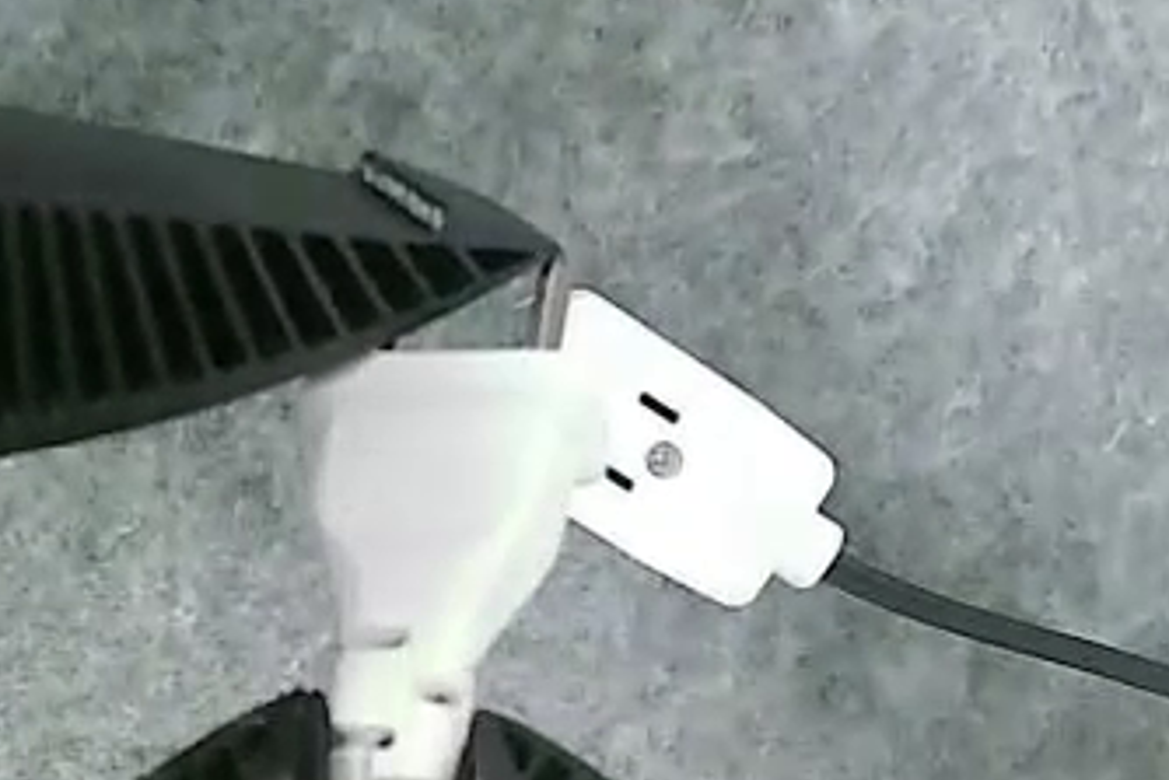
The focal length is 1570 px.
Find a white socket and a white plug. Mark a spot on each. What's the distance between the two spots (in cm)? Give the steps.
White socket: at (705, 477), depth ≈ 23.7 cm
White plug: at (439, 498), depth ≈ 12.0 cm
Offset in the image plane ≈ 3.5 cm
Depth offset = 23.7 - 12.0 = 11.7 cm
Total distance = sqrt(offset in the image plane^2 + depth offset^2) = sqrt(3.5^2 + 11.7^2) = 12.2 cm
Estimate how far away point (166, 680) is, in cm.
25.6
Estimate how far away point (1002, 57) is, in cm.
24.8
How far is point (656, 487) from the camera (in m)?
0.24
